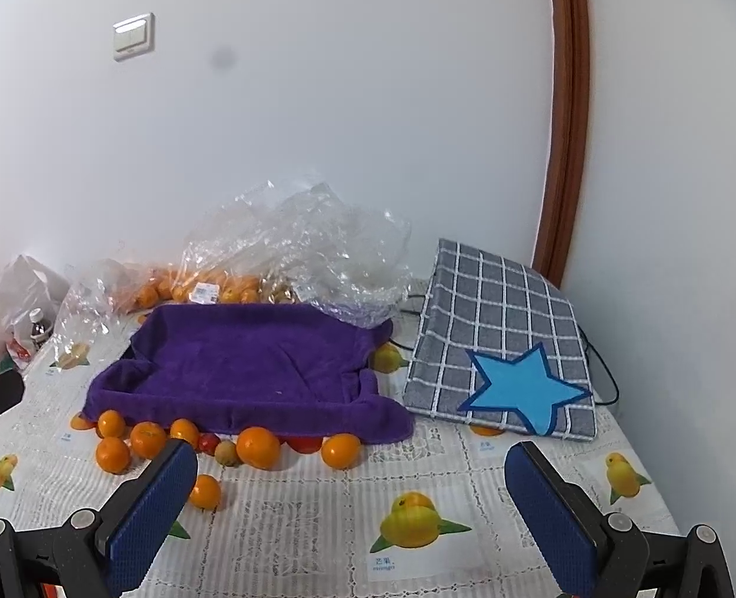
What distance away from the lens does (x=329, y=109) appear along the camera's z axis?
571 millimetres

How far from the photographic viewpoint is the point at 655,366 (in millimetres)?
408

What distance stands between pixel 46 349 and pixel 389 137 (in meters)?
0.725

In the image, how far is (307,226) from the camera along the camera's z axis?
56.1 centimetres

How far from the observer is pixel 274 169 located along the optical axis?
612mm

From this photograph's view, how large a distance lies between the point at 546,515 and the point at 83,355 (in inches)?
24.63

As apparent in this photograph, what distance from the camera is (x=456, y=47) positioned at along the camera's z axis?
52.7 centimetres

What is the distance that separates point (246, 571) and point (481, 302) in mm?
457

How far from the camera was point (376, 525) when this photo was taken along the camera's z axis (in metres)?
0.269

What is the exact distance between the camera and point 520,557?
9.17 inches

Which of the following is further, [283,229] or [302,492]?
[283,229]

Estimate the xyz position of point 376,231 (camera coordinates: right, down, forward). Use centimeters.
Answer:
(1.1, -9.2, 48.6)

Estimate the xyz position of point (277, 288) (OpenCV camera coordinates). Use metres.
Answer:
(-0.144, -0.018, 0.572)

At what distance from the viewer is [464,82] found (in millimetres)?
560

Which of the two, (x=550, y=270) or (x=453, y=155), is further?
(x=550, y=270)

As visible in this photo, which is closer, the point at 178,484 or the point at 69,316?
the point at 178,484

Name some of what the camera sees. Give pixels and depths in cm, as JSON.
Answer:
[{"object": "small red fruit", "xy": [209, 442], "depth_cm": 32.1}, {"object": "purple towel", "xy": [250, 367], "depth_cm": 44.6}, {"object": "blue star", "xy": [523, 387], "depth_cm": 40.1}]

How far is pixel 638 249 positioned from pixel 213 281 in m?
0.707
